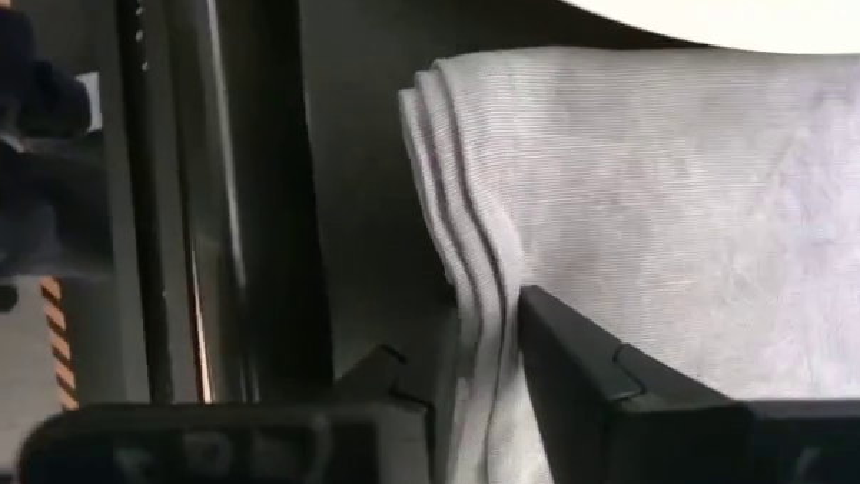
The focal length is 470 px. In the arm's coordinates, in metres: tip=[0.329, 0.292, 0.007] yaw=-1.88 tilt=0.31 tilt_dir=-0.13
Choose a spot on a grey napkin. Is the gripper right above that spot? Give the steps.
Grey napkin: pixel (686, 234)
Going straight down, the gripper lands at: (499, 312)
Offset right in the image ≈ 0.047 m
Offset up in the image ≈ 0.018 m
Image right, in the arm's axes = (cos(yaw), sin(yaw)) = (cos(-1.88), sin(-1.88)) = (-0.304, -0.953)
Image up, in the arm's axes = (-sin(yaw), cos(yaw)) = (0.953, -0.304)
Move = offset right × image right + offset up × image up = 0.047 × (-0.304, -0.953) + 0.018 × (0.953, -0.304) = (0.003, -0.050) m
Target = tip + move = (0.329, 0.292) + (0.003, -0.050) = (0.332, 0.242) m
Distance to move = √(0.003² + (-0.050)²) = 0.050 m
Lined up (within 0.02 m)? 0.050 ≥ 0.02, so no
